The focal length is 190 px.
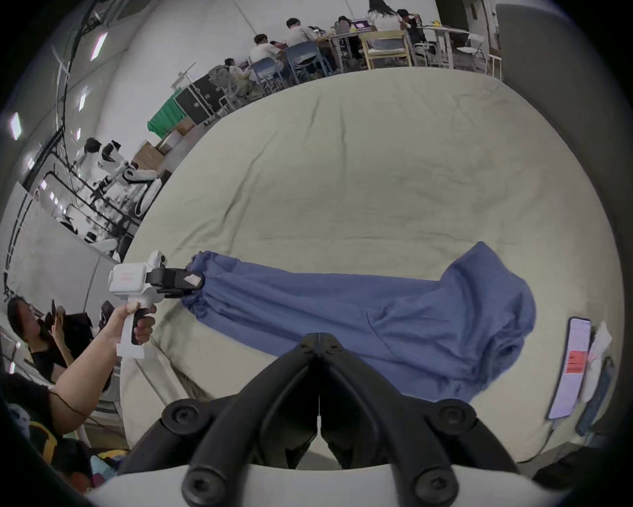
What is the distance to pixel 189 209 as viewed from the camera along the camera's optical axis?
590 millimetres

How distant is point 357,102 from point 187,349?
34.47 inches

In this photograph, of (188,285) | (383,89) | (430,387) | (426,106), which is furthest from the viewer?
(383,89)

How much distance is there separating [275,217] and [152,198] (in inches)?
96.93

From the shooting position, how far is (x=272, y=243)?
0.370m

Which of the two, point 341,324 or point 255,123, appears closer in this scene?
point 341,324

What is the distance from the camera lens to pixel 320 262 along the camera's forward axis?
1.034 feet

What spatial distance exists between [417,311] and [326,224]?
0.692 ft

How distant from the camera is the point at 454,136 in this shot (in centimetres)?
33.5

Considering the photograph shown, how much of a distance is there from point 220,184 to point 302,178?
33.1cm

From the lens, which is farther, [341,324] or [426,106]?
[426,106]

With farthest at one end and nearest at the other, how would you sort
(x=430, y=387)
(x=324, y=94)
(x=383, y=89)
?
1. (x=324, y=94)
2. (x=383, y=89)
3. (x=430, y=387)

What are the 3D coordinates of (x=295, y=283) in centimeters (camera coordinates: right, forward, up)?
(-3.2, 28.7, -4.5)

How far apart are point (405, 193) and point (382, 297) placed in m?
0.195

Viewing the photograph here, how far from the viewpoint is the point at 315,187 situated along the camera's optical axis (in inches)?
15.70

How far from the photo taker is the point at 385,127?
1.388ft

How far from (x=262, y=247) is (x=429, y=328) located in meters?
0.317

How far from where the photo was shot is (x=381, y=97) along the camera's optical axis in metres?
0.517

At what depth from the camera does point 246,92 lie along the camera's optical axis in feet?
9.223

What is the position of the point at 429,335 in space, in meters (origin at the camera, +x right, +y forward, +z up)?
(0.136, 0.194, -0.098)

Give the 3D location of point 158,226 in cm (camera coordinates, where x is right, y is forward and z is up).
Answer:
(-70.4, 67.2, 12.2)

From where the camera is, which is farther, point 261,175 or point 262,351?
point 261,175

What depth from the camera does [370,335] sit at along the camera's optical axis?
0.222 meters
